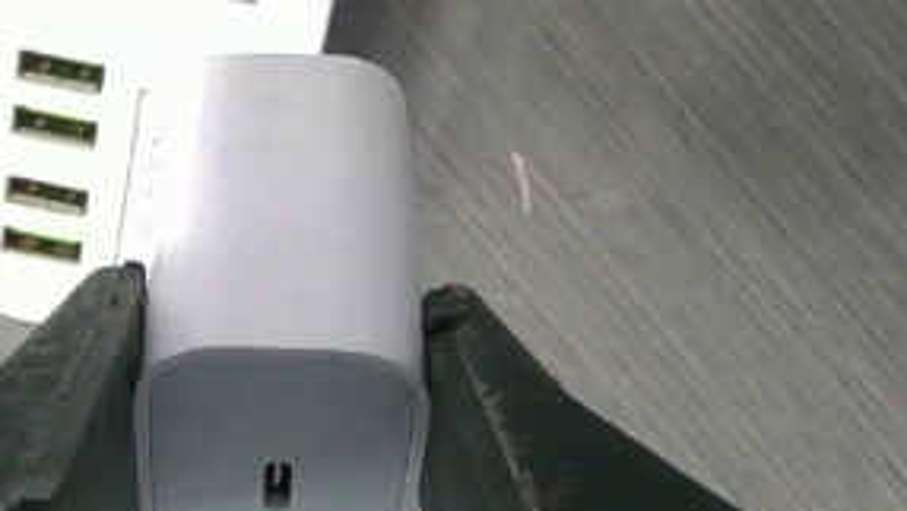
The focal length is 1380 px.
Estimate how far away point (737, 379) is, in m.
0.201
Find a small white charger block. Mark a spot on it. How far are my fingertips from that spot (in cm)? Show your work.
Where the fingertips would meet: pixel (285, 311), depth ≈ 14.9 cm
Small white charger block: pixel (267, 207), depth ≈ 13.8 cm
Forward = object depth − fingertip depth = 13.8 − 14.9 = -1.1 cm
Right of the fingertips ≈ -0.2 cm
Down from the fingertips ≈ -1.2 cm
Straight-line distance = √(forward² + right² + down²) = √((-1.1)² + (-0.2)² + (-1.2)²) = 1.6 cm
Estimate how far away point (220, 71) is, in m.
0.151
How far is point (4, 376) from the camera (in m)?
0.112
